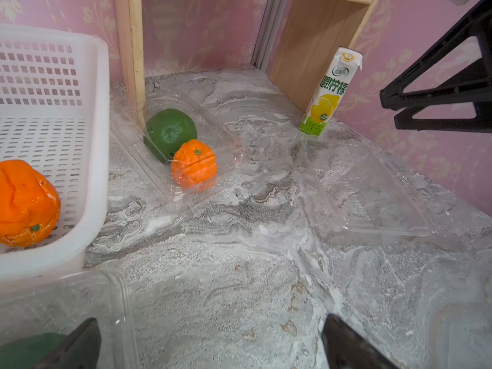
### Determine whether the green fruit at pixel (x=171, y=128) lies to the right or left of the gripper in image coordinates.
Left.

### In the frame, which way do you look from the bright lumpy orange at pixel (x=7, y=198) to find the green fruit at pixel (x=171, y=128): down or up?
Up.

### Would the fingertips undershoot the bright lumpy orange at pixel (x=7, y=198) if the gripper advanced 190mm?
No.

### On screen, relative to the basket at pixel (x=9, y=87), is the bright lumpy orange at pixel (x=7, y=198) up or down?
Down.

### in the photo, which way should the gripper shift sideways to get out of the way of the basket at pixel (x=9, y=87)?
Right.

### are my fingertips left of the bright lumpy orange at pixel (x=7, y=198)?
No.

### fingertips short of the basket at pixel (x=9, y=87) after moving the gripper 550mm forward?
No.

